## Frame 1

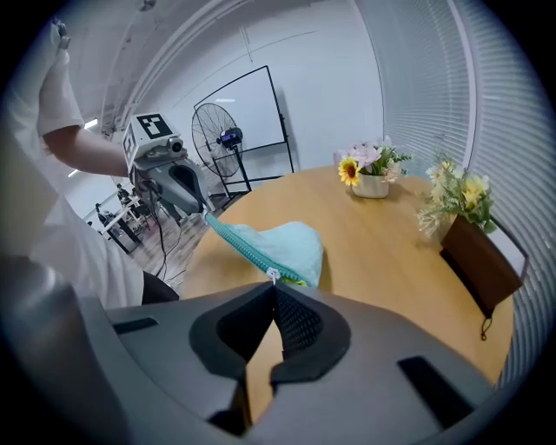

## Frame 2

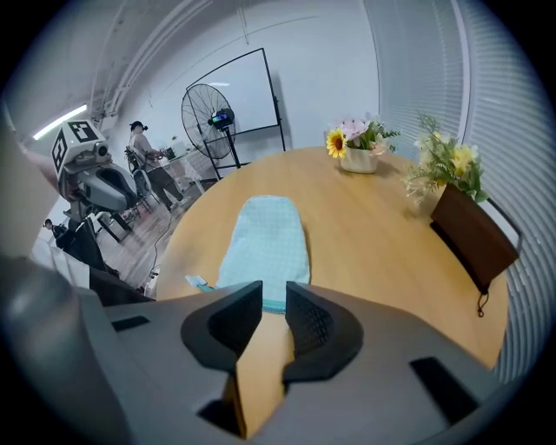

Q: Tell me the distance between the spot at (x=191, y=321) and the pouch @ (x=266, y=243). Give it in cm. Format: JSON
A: {"estimate_cm": 18.0}
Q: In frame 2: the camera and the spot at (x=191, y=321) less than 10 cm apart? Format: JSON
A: {"estimate": true}
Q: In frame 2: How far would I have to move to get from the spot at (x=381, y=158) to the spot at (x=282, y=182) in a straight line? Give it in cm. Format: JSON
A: {"estimate_cm": 47.6}
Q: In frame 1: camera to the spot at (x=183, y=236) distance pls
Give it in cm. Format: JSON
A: {"estimate_cm": 196.9}
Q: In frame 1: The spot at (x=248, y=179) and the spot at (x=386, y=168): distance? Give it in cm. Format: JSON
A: {"estimate_cm": 215.2}
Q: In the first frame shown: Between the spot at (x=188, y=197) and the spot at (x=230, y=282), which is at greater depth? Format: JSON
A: {"estimate": "spot at (x=230, y=282)"}
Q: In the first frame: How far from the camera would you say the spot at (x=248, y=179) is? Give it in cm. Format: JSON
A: {"estimate_cm": 223.4}
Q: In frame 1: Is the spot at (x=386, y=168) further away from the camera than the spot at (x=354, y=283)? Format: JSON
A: {"estimate": true}
